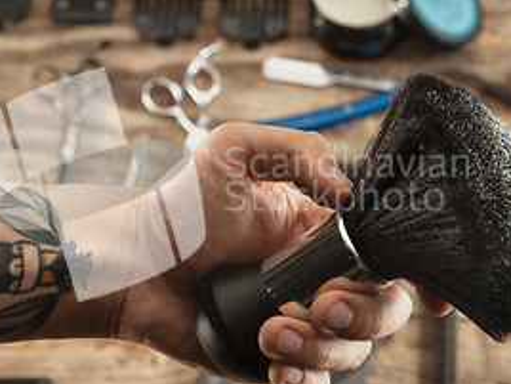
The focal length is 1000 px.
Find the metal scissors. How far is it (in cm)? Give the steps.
Pixel: (71, 102)
Endpoints: (60, 182), (90, 46)
Span in the image = √((90 − 60)² + (182 − 46)²) = 139 px
Real span ≈ 8.6 cm
Distance from the camera = focal length × real span / span in the image = 1000 × 8.6 / 139 = 61.9 cm
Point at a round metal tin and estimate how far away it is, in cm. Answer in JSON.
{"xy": [359, 29], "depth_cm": 62.1}
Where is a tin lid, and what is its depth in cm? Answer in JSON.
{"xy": [437, 0], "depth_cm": 63.9}
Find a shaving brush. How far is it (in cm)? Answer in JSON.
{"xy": [408, 230], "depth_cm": 41.5}
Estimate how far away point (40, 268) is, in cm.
49.0
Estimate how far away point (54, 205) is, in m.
0.509
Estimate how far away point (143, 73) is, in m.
0.647
